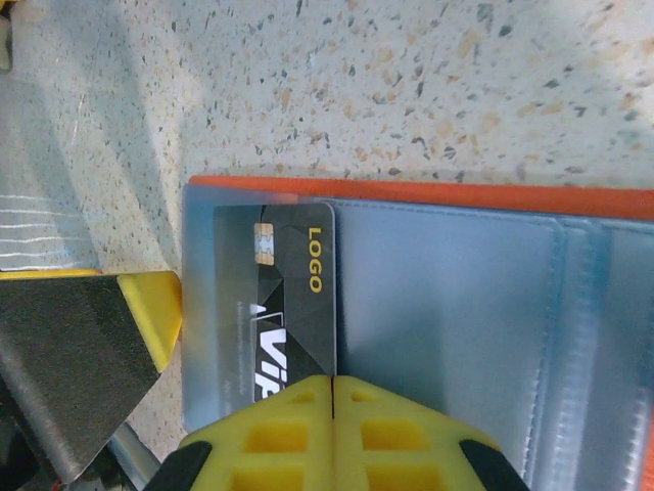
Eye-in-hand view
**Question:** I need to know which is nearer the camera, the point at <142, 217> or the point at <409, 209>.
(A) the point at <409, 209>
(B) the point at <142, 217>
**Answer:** A

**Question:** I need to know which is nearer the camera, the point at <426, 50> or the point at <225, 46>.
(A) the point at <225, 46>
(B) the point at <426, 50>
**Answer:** B

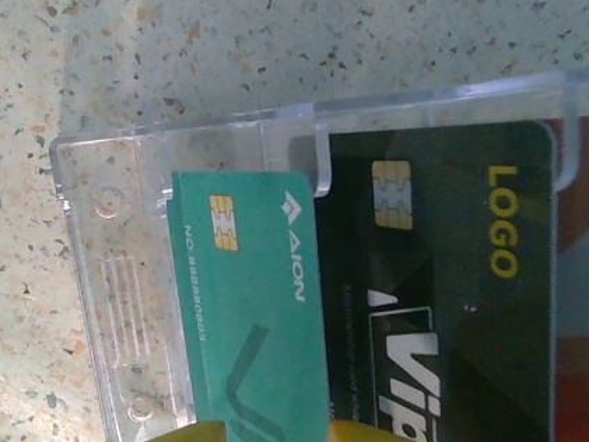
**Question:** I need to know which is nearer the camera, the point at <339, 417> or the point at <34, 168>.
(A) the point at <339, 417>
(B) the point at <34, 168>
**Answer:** A

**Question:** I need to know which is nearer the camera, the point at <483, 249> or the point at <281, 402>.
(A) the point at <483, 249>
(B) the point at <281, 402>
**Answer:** A

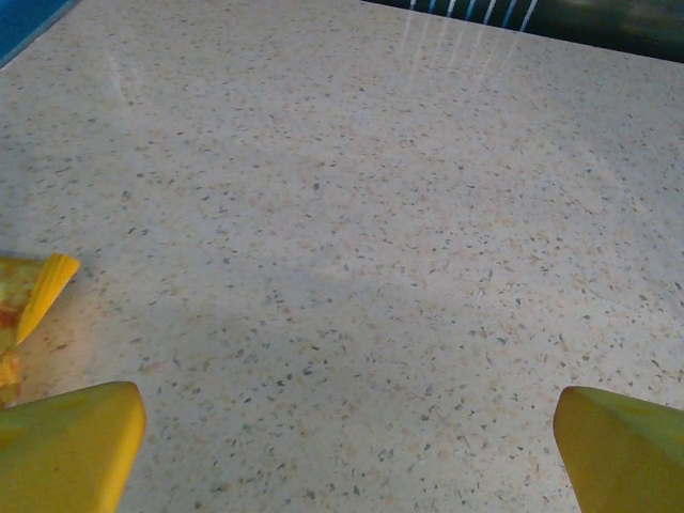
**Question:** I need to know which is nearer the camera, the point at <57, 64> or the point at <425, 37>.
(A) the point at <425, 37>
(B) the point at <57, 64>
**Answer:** B

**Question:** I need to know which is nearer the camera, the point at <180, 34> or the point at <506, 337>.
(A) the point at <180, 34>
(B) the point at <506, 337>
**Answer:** B

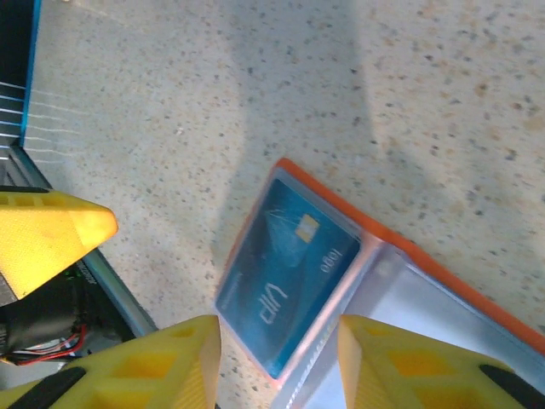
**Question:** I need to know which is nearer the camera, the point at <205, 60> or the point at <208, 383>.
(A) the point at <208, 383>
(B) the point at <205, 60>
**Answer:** A

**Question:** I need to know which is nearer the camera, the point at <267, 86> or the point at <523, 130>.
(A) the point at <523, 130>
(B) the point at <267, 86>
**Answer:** A

